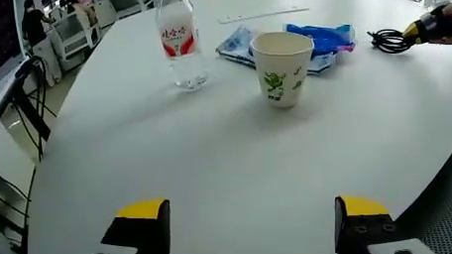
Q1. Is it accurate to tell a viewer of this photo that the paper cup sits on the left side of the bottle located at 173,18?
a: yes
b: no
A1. b

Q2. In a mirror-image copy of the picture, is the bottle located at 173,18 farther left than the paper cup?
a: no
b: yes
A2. a

